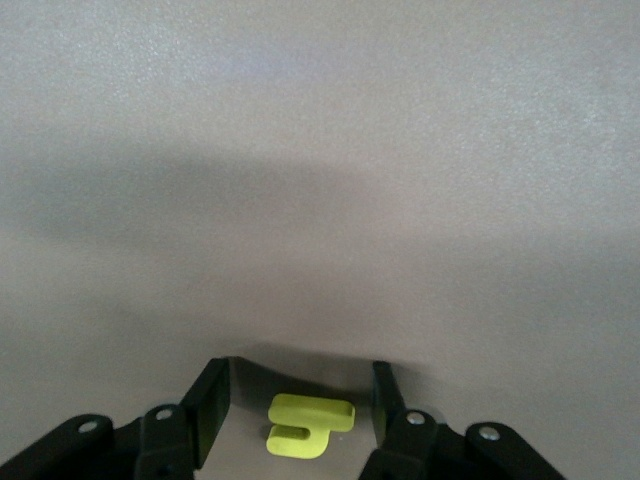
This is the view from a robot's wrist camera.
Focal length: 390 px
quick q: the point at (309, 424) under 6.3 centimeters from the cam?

No.

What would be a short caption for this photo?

Yellow piece between black gripper fingers

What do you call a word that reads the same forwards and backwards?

It is called a palindrome.

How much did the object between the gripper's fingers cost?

The photo can't tell.

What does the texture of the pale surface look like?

Finely speckled or grainy

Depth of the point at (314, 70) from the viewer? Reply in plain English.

Approximately 12.9 centimeters.

